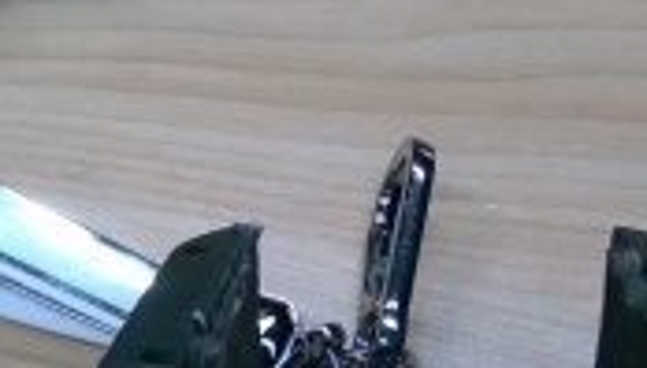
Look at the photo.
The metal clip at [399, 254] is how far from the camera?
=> That's 5.2 in.
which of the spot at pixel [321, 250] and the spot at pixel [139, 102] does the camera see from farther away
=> Looks like the spot at pixel [139, 102].
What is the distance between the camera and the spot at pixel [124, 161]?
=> That's 6.6 in.
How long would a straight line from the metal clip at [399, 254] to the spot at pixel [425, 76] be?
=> Close to 2.3 in.
